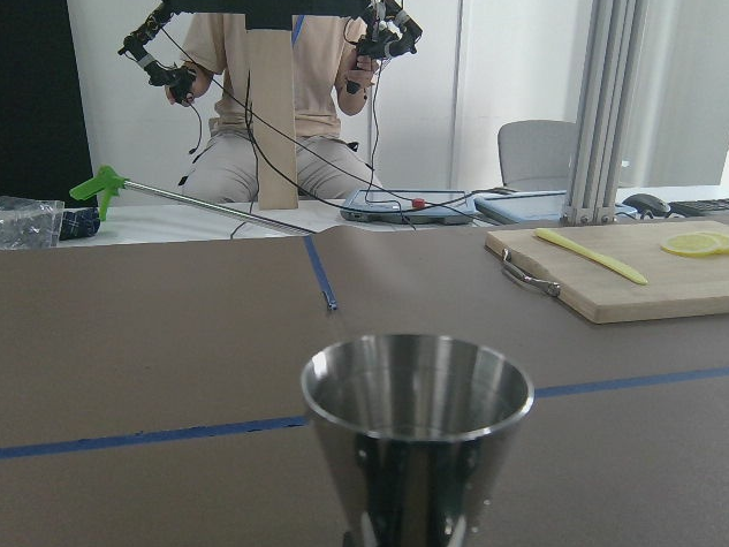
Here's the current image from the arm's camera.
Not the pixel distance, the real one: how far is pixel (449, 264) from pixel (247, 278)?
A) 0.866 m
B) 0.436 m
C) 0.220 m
C) 0.220 m
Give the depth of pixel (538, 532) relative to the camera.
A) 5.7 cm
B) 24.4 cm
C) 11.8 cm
B) 24.4 cm
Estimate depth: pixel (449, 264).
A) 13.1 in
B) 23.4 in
B) 23.4 in
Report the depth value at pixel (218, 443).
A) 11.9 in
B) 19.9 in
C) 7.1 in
A) 11.9 in
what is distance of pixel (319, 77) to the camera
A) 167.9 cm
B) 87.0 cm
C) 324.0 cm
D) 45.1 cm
A) 167.9 cm
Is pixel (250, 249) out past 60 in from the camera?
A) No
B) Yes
A) No
